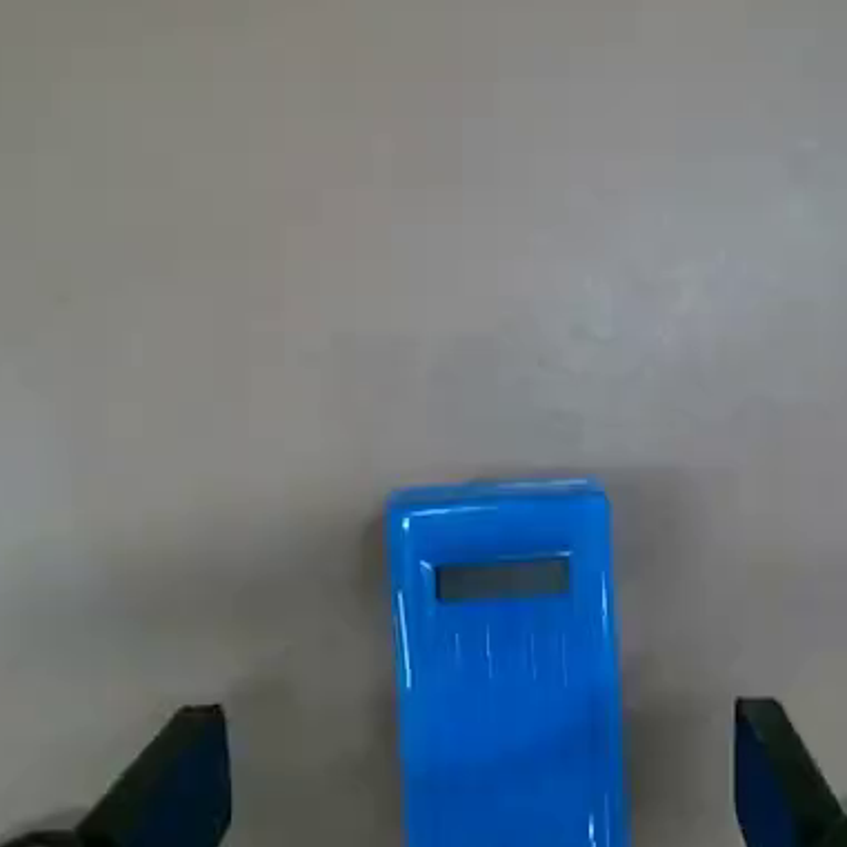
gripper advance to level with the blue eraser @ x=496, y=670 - 3.7 centimetres
